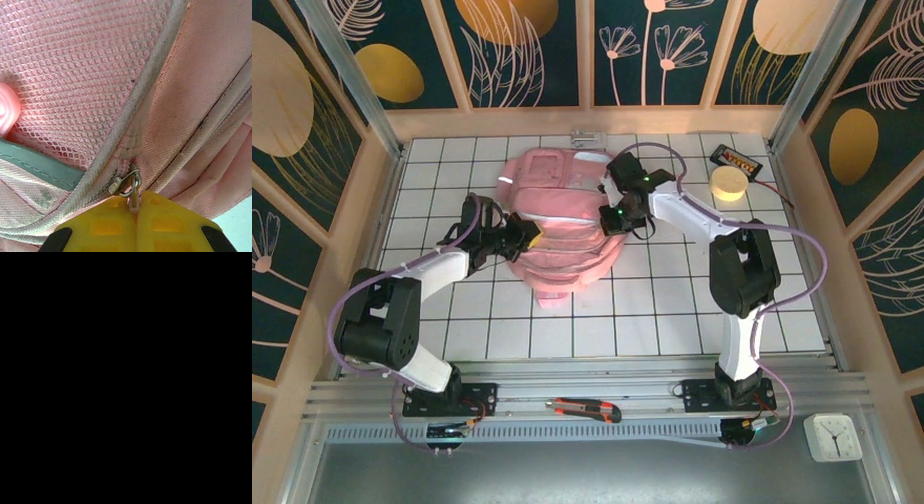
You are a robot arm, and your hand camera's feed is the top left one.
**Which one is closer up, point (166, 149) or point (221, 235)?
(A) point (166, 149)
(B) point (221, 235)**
B

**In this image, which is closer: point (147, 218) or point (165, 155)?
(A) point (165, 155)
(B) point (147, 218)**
B

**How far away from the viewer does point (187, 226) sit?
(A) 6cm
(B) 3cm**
A

